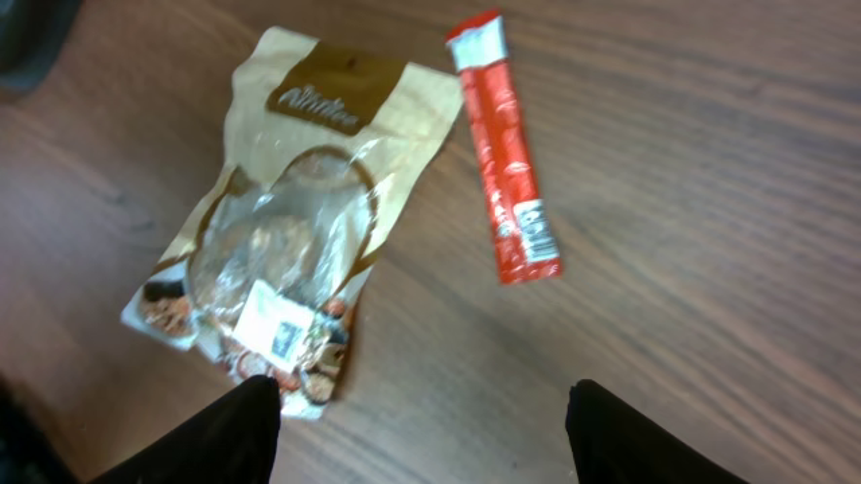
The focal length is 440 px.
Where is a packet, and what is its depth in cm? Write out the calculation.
Position in the image: (342, 114)
Edges: (221, 365), (367, 54)
Span in the image = √((367 − 221)² + (365 − 54)²) = 344 px
Real span ≈ 21.5 cm
Distance = focal length × real span ÷ span in the image = 440 × 21.5 ÷ 344 = 27.5 cm
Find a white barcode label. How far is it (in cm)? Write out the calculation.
Position in the image: (540, 244)
Edges: (526, 202), (544, 260)
Span in the image = √((544 − 526)² + (260 − 202)²) = 61 px
Real span ≈ 3.3 cm
Distance = focal length × real span ÷ span in the image = 440 × 3.3 ÷ 61 = 23.8 cm
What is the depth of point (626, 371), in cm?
22.5
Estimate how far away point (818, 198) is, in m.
0.20
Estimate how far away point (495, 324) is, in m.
0.25
